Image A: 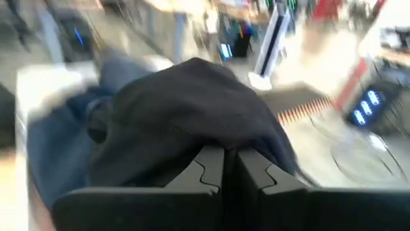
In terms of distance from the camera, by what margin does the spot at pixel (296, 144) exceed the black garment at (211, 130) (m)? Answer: 1.92
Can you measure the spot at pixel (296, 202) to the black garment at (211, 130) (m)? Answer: 0.06
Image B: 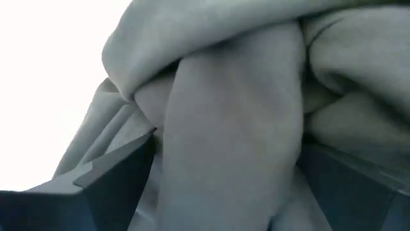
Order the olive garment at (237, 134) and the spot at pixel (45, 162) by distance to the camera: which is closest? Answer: olive garment at (237, 134)
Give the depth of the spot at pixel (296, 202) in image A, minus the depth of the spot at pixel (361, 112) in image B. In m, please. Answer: -0.04
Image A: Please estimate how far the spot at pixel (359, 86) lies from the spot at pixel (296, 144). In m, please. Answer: 1.40
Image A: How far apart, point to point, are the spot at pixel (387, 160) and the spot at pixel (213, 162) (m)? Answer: 2.70
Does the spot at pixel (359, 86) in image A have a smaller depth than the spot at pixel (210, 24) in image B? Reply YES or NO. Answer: NO
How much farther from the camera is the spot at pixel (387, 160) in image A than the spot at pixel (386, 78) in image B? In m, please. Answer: 1.96
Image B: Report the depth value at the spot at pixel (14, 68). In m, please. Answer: 0.19
